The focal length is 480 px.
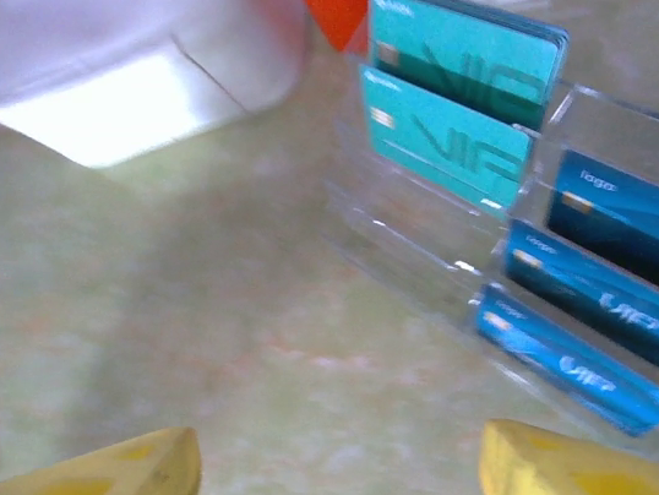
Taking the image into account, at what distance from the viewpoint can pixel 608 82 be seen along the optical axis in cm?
26.5

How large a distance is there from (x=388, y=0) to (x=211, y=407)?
25.7cm

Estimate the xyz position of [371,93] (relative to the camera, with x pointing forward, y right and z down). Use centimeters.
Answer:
(22.6, 2.0, -7.2)

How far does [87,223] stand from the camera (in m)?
0.41

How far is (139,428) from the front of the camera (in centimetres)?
32.9

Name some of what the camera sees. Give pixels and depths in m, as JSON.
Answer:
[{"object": "credit cards", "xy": [456, 94], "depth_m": 0.204}]

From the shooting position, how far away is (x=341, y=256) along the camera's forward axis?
0.30m

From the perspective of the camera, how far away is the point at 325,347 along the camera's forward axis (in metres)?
0.29

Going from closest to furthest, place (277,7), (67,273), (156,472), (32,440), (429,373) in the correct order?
1. (156,472)
2. (429,373)
3. (277,7)
4. (32,440)
5. (67,273)

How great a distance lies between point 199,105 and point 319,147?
0.10 metres

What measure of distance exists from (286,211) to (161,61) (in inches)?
4.91

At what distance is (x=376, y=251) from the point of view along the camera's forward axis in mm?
294

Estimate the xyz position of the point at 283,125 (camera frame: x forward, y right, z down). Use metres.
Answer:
(0.353, -0.034, -0.089)

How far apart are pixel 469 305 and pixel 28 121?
0.35m

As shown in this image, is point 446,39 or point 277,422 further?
point 277,422

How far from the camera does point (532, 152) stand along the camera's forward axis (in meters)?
0.18

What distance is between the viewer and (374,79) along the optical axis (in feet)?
0.71

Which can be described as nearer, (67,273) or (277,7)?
(277,7)
